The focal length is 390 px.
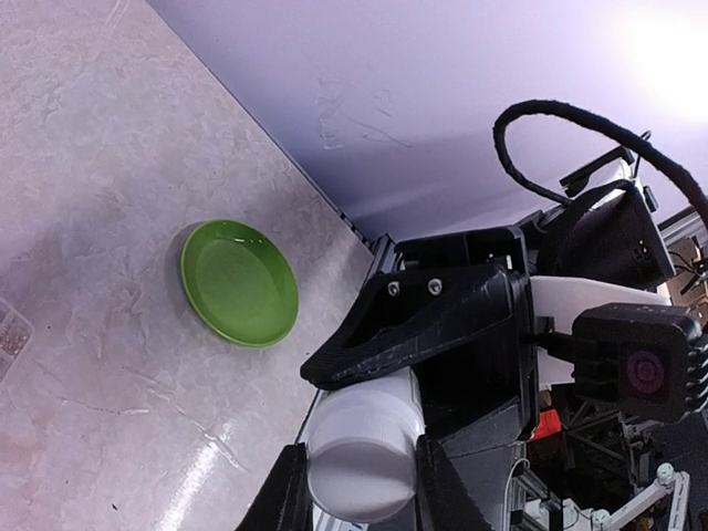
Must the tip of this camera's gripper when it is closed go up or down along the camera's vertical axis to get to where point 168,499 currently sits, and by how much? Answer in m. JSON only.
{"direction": "down", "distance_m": 0.137}

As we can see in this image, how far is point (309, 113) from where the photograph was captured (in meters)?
0.655

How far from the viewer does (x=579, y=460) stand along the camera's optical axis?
2.794 meters

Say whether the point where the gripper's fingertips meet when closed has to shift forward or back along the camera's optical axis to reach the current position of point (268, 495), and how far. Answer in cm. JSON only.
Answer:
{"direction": "back", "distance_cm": 2.6}

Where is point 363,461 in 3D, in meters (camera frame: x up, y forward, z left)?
(-0.045, 0.083, -0.002)

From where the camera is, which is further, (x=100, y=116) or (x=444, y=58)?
(x=444, y=58)

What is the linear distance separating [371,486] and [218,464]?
281mm

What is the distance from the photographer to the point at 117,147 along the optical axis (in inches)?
14.45

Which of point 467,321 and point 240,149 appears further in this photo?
point 240,149

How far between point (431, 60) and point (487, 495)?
741mm

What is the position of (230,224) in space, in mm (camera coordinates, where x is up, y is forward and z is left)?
(48, 430, 142)

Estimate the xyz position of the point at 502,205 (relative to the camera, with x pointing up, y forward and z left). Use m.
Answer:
(0.109, 0.657, -0.262)

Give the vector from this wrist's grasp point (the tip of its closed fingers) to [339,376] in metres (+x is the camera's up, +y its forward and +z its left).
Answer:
(0.019, 0.017, 0.006)

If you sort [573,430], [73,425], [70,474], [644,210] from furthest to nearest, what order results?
[573,430] → [73,425] → [70,474] → [644,210]

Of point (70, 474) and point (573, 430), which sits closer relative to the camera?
point (70, 474)

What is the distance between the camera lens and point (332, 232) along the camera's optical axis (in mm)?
616

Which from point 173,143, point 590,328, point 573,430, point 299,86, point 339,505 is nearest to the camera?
point 339,505

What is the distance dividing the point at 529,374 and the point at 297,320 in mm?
341

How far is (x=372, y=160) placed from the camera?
2.221 feet

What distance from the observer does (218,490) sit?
288 millimetres

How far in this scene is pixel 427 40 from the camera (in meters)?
0.537

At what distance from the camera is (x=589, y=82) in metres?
0.497

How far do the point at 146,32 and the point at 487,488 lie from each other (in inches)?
37.80

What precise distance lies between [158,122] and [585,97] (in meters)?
0.631

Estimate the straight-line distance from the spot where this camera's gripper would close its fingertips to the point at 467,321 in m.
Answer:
0.060

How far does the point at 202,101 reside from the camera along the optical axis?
20.36 inches

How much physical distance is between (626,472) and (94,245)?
11.737ft
